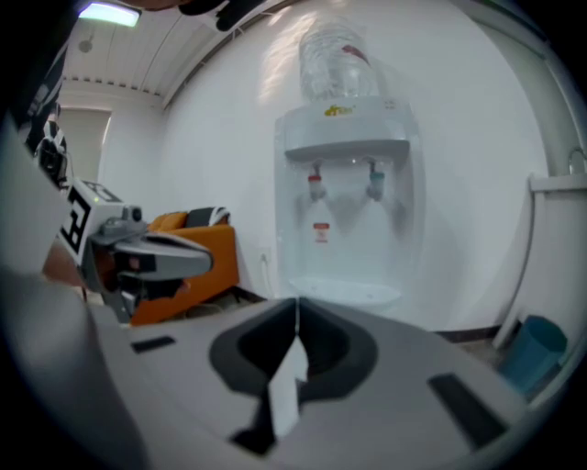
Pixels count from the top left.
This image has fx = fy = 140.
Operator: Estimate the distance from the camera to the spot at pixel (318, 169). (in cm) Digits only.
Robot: 27.1
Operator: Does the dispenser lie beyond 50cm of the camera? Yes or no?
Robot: no
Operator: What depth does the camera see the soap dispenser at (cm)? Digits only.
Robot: no soap dispenser visible
